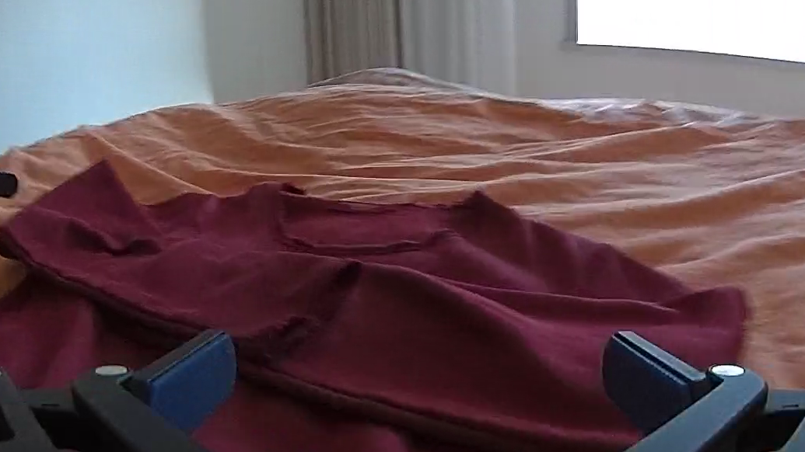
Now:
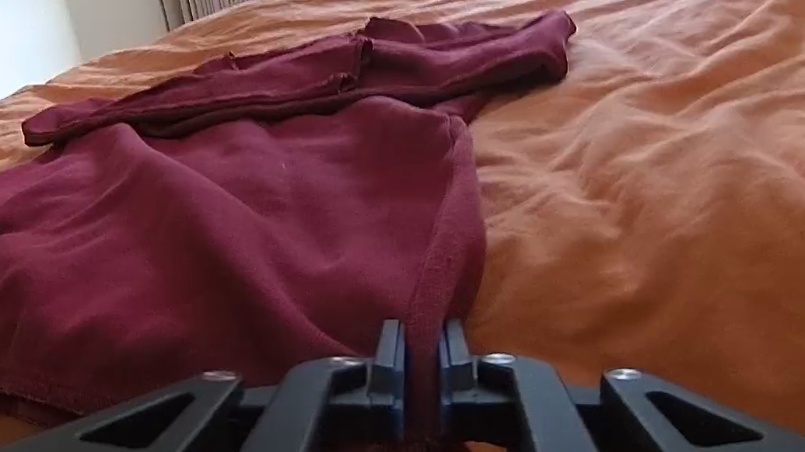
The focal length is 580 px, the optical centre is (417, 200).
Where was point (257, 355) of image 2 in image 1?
out of view
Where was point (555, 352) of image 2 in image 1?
out of view
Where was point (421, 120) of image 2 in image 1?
out of view
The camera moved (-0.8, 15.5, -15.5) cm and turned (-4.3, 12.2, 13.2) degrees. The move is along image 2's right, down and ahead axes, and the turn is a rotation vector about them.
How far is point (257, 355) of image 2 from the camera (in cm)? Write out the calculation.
Same point in image 1: out of view, so can't triangulate
Estimated depth ≈ 14.6 cm
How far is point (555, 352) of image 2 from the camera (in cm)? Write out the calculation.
Same point in image 1: out of view, so can't triangulate
Estimated depth ≈ 16.2 cm
